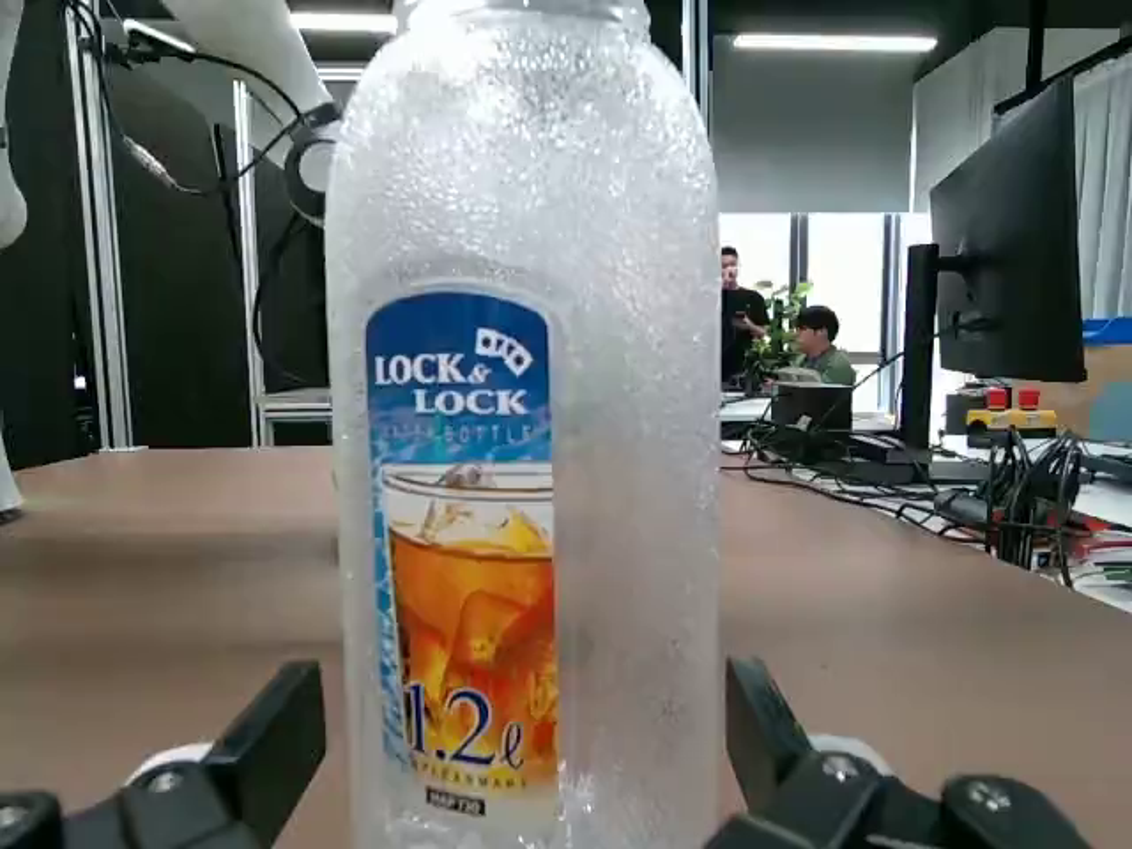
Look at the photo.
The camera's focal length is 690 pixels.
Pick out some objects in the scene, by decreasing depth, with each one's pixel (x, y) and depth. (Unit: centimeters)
black computer monitor: [1009, 218]; 81.4 cm
black cable bundle: [1023, 501]; 56.4 cm

